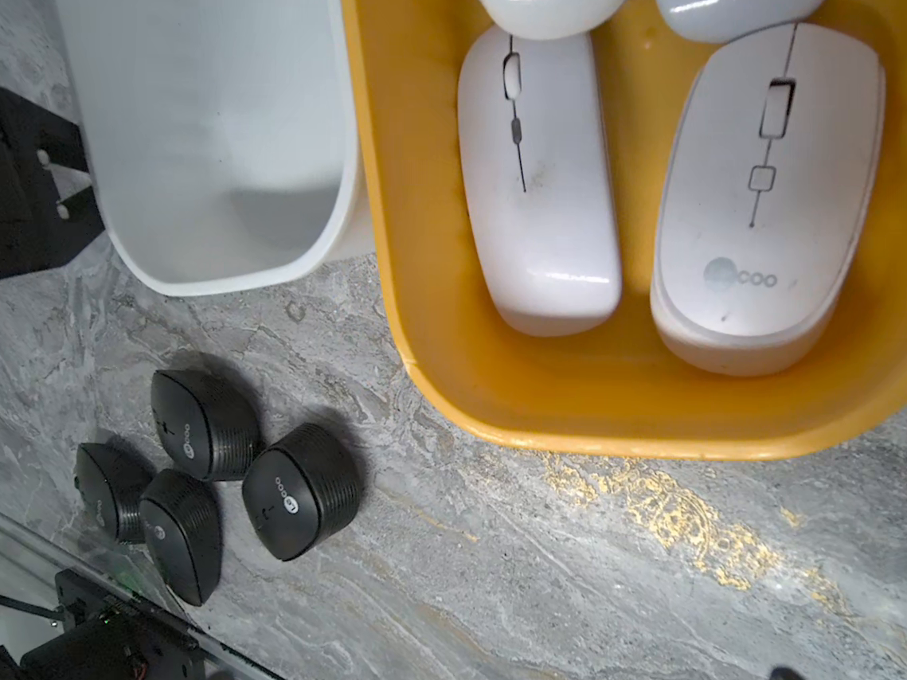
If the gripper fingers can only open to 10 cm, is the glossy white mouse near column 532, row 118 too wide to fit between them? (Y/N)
N
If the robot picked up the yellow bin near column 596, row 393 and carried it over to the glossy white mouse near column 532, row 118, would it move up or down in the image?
up
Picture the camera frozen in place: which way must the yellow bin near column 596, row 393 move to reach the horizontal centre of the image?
left
